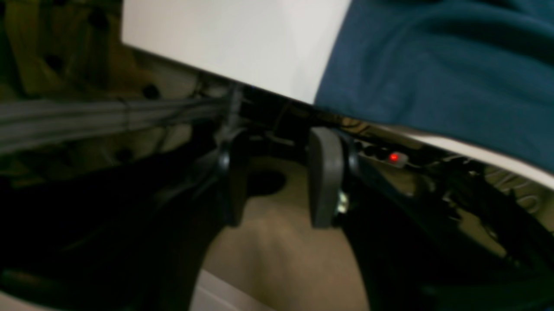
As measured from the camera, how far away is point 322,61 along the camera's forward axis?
6.13 inches

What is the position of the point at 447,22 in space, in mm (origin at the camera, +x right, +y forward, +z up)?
(92, 129, 76)

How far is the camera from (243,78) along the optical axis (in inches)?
6.87

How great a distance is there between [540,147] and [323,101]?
4.88 inches

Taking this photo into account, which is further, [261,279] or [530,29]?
[261,279]

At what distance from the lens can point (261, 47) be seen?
0.166 meters

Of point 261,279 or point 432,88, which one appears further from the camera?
point 261,279

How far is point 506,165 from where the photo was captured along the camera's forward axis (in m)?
0.136

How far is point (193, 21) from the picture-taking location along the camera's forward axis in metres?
0.178

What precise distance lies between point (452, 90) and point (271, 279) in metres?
1.104

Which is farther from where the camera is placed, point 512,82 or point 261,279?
point 261,279

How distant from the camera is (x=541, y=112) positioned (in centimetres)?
12.6

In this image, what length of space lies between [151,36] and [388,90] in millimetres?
188

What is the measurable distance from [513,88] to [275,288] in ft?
3.729

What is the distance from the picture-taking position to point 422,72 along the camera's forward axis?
0.458ft

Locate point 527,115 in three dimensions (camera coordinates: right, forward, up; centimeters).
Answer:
(13.7, 12.8, 2.4)

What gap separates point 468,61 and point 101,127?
1.897ft

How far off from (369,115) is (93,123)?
523mm

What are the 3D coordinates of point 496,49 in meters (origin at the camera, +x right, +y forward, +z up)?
(0.118, 0.128, 0.060)

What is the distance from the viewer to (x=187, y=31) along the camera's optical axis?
18.1cm

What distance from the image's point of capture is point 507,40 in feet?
0.408
